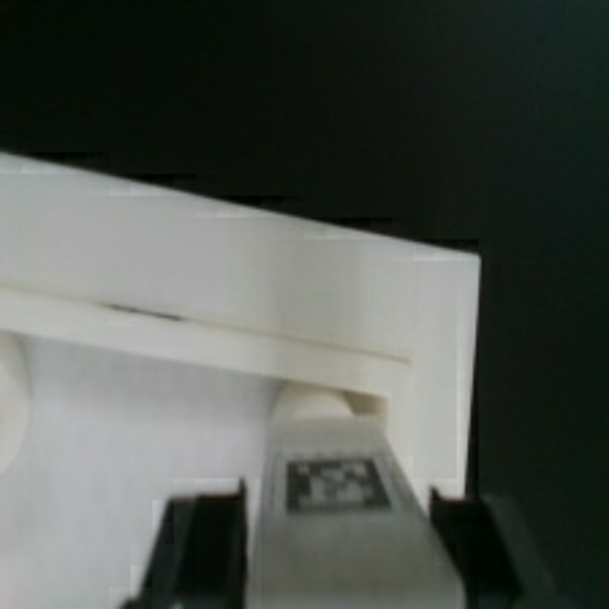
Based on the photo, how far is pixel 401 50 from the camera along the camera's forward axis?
0.516 ft

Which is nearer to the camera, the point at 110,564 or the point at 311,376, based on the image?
the point at 311,376

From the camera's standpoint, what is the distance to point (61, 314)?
0.124 meters

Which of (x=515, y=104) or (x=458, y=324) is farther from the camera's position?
(x=515, y=104)

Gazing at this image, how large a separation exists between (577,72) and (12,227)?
19.5 cm

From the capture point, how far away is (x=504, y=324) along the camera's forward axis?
16.7 cm

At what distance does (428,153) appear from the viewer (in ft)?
0.526

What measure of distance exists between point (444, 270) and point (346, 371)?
35 mm

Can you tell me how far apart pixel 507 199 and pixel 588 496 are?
3.03 inches

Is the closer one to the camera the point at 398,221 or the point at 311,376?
the point at 311,376

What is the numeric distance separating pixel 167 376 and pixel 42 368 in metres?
0.042

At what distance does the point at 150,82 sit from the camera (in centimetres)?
14.9

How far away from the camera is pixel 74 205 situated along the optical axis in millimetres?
123

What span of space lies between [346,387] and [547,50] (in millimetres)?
108

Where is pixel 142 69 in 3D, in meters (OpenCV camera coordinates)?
(-0.057, -0.045, 0.148)

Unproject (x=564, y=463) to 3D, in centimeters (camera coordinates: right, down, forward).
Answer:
(10.2, 3.7, 17.2)

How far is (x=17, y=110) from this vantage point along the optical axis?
145 mm

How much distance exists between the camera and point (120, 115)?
0.487ft

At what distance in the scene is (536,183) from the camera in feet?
0.541

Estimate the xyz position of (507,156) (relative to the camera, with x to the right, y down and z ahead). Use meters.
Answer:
(0.075, -0.031, 0.163)
